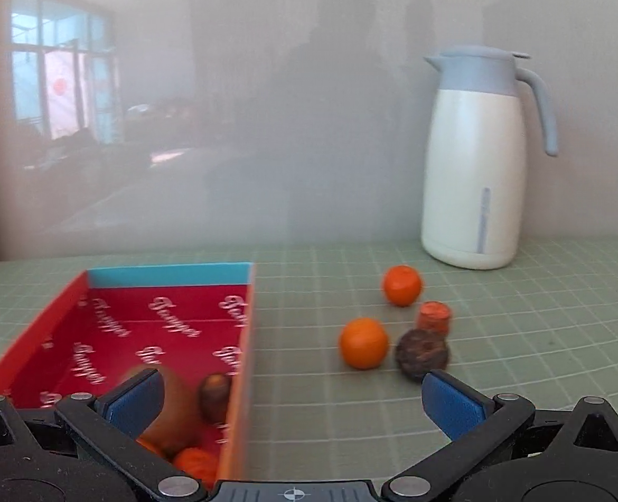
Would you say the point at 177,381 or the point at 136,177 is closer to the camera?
the point at 177,381

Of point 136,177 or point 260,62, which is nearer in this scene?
point 260,62

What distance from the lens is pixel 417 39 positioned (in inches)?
18.62

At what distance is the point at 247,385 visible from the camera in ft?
0.791

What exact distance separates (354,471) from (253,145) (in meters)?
0.434

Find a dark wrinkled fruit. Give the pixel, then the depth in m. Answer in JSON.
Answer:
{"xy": [423, 354], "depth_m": 0.272}

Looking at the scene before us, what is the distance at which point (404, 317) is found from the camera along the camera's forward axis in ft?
1.192

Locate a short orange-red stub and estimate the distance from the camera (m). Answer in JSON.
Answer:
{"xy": [433, 317], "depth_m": 0.322}

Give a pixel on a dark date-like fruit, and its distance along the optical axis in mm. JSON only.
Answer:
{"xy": [214, 396], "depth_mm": 232}

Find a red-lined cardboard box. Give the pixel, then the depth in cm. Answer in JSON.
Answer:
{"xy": [168, 330], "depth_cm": 34.2}

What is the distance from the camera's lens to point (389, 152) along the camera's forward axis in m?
0.530

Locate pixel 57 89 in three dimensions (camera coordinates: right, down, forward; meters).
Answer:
(-0.383, -0.257, 0.482)

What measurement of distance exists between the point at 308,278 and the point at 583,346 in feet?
0.991

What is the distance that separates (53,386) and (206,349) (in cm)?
13.6

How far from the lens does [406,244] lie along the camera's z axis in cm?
53.2

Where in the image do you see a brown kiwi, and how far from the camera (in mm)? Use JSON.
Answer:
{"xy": [179, 415], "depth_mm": 203}

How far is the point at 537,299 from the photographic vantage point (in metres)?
0.378

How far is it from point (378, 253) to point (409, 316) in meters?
0.155

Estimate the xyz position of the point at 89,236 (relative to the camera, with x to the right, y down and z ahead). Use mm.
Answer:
(-350, -28, 562)

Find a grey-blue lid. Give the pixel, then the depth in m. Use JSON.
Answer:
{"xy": [478, 73], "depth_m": 0.385}

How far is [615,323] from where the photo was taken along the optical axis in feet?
1.055

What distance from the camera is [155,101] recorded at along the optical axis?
19.66 inches

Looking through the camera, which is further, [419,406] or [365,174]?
[365,174]
